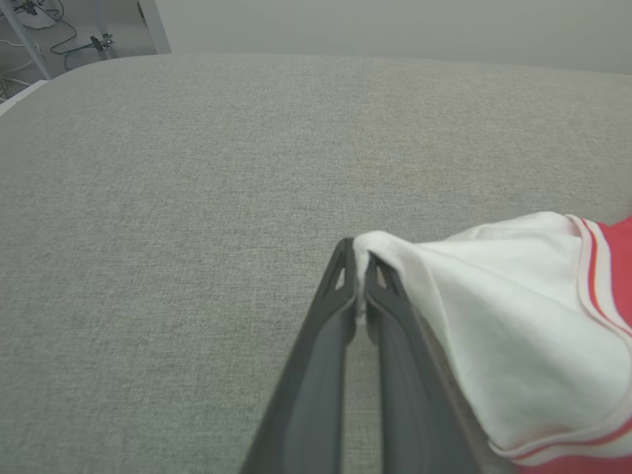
Point (x=596, y=68) sits deeper in the scene than point (x=122, y=340), by 14.6 inches.
The photo places point (x=37, y=349) at a depth of 6.3 inches.
Point (x=63, y=382) lies at roughly 6.0 inches from the camera.
The Euclidean distance from point (x=405, y=194) to point (x=63, y=382) measures 8.0 inches.
Point (x=256, y=34) lies at roughly 22.4 inches from the camera.
